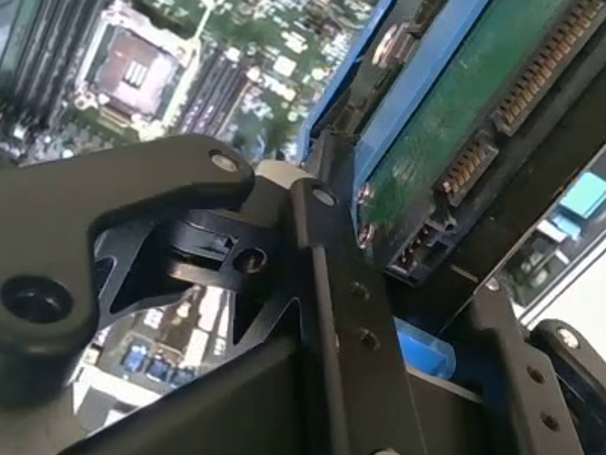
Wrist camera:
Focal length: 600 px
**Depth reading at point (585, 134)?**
10 cm.

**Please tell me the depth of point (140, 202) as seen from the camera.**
9 cm.

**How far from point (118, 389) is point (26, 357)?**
42 cm.

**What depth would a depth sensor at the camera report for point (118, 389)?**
46 cm.

